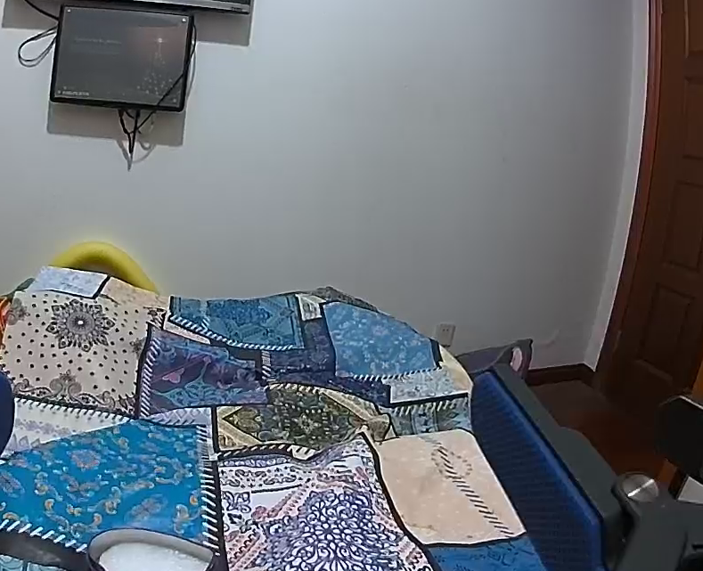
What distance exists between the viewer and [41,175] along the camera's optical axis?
142.0 cm

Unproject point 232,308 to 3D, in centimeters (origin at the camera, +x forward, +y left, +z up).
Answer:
(108.4, 23.8, -4.8)

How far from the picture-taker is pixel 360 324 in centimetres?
105.5

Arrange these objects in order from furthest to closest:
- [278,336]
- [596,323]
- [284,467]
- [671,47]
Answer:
[596,323]
[671,47]
[278,336]
[284,467]

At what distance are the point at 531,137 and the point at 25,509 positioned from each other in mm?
2017

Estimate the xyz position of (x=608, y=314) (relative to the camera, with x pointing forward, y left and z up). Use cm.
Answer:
(232.1, -118.9, -15.8)

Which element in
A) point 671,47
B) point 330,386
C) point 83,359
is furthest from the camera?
point 671,47

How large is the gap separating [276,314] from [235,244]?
0.675 m

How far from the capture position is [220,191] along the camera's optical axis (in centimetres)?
163.3

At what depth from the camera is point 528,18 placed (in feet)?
6.067

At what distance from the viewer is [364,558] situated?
0.401m

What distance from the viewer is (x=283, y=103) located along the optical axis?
5.318 ft

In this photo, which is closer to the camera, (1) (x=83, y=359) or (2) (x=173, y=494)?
(2) (x=173, y=494)

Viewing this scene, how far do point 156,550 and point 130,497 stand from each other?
0.087m

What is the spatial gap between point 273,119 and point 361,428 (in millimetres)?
1239

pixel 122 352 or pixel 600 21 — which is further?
pixel 600 21

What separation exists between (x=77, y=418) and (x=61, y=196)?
1.043 meters

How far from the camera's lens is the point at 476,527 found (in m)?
0.484

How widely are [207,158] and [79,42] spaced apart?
0.524 metres

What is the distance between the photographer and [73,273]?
3.039ft

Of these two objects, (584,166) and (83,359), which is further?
(584,166)

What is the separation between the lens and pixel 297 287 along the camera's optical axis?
181.8 cm

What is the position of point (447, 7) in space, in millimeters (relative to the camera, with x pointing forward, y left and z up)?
(1722, -372, 945)
